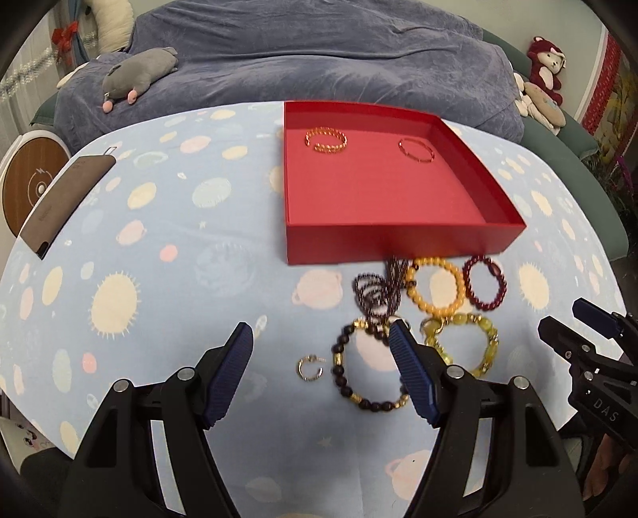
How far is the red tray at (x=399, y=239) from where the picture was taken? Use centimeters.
18.0 cm
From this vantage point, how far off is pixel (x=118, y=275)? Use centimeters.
17.9 cm
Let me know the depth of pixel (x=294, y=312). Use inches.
7.0 in
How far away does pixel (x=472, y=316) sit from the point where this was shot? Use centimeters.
18.1 cm
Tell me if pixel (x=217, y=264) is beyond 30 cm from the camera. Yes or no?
no
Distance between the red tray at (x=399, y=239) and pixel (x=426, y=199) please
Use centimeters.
11.5 cm
